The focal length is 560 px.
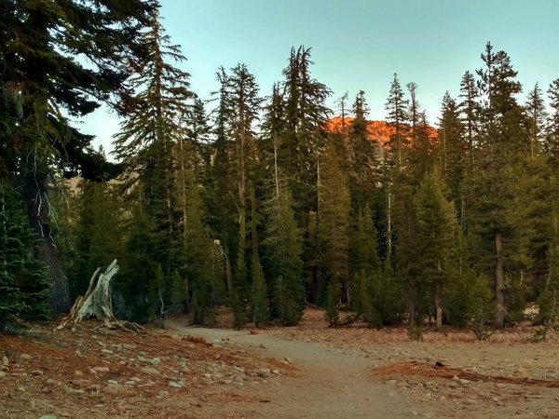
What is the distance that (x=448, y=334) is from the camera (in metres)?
28.8

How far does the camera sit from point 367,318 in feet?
113

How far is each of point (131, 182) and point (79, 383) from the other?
1247 inches

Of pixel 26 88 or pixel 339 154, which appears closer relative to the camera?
pixel 26 88

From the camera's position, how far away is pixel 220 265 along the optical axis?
4327 cm

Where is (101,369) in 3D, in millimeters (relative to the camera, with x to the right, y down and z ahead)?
(-3060, 2746, 9683)

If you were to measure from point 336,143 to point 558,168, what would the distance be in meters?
19.9

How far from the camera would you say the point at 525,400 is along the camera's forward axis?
10643 millimetres

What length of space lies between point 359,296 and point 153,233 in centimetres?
1334

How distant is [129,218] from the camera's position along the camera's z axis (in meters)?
39.1

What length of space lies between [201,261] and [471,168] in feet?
86.2

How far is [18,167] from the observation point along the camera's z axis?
47.6 ft

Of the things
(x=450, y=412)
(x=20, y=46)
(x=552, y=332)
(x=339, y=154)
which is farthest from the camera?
(x=339, y=154)

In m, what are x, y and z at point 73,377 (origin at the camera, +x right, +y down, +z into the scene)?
(-3.24, 2.65, 8.89)

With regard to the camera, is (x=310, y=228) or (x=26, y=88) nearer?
(x=26, y=88)

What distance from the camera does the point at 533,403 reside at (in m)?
10.3

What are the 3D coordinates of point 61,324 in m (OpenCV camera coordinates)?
(-5.34, 2.81, 13.83)

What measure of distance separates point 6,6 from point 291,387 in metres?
10.4

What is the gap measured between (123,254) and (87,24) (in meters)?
19.6

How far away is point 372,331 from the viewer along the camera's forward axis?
31.8 m

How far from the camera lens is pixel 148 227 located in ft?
107

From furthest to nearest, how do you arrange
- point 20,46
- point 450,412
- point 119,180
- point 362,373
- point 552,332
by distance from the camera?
1. point 119,180
2. point 552,332
3. point 362,373
4. point 20,46
5. point 450,412

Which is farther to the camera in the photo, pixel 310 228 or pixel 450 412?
pixel 310 228
